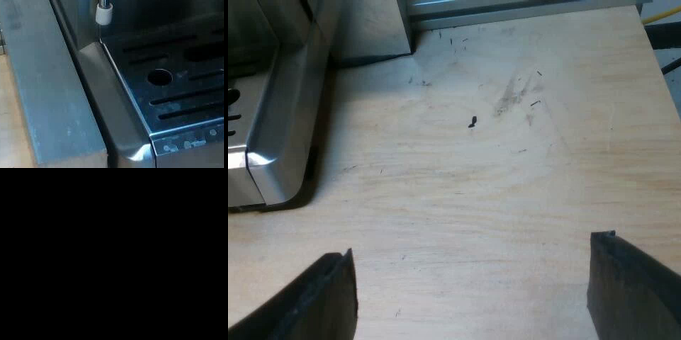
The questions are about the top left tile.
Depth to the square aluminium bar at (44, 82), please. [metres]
0.404
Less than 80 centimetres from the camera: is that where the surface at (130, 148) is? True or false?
True
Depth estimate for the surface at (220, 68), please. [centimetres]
40.9
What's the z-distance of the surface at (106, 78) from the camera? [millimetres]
404
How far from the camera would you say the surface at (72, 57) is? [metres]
0.438
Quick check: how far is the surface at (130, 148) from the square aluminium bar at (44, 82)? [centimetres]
9.5
